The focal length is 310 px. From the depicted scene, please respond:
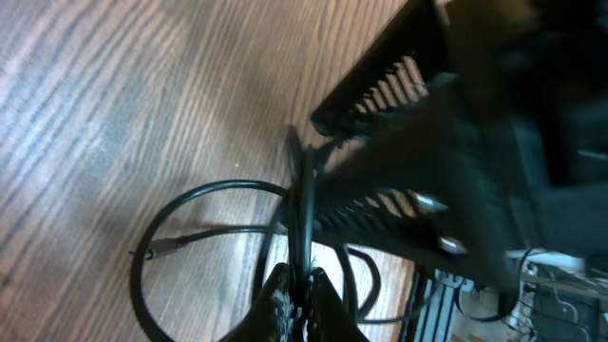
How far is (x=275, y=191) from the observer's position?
0.251 metres

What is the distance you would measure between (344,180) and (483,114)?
0.138ft

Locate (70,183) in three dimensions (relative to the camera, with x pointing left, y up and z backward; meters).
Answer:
(0.139, -0.007, -0.182)

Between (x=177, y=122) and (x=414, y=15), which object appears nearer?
(x=414, y=15)

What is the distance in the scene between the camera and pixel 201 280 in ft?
0.721

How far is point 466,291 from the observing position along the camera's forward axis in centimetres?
34.8

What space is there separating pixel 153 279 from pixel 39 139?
0.108 meters

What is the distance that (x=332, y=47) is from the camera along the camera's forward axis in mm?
284

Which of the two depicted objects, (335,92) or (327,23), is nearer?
(335,92)

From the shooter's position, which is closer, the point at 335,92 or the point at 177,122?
the point at 335,92

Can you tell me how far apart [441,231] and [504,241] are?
0.059ft

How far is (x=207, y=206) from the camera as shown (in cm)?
22.3

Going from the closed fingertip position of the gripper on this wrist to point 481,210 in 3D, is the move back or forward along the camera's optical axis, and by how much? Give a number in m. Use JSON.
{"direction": "back", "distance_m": 0.025}

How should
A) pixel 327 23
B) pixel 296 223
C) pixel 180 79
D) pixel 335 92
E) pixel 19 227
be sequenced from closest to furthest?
pixel 296 223 < pixel 335 92 < pixel 19 227 < pixel 180 79 < pixel 327 23

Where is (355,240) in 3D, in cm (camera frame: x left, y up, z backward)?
(-1.9, -2.5, -11.3)

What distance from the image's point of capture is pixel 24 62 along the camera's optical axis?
0.565 feet

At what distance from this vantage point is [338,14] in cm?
28.9

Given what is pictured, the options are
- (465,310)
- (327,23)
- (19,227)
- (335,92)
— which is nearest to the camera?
(335,92)

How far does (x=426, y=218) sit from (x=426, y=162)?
0.040 meters

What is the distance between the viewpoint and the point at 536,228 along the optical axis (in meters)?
0.071

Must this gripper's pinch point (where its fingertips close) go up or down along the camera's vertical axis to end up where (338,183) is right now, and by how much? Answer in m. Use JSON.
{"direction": "up", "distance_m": 0.030}

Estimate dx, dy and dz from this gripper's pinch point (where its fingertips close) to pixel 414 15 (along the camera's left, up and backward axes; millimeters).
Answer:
(-43, 94, -23)

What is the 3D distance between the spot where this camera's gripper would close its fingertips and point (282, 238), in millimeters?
160

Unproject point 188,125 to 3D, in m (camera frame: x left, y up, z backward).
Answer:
(0.082, 0.032, -0.218)

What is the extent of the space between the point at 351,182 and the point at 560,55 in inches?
2.12

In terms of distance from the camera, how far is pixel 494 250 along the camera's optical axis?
79mm

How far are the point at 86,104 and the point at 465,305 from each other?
402 millimetres
